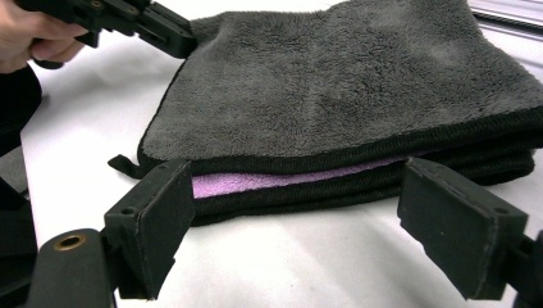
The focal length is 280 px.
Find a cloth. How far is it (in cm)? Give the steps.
Location: (311, 96)
Endpoints: (147, 127), (533, 77)
Apparent size = √((533 − 147)² + (127 − 77)²) = 389 px
Actual size ≈ 20.2 cm
Depth = focal length × actual size / apparent size = 280 × 20.2 / 389 = 14.5 cm
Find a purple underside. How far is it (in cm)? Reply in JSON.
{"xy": [218, 184], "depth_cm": 14.5}
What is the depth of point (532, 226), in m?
0.112
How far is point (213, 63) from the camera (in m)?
0.200
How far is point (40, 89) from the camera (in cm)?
28.6
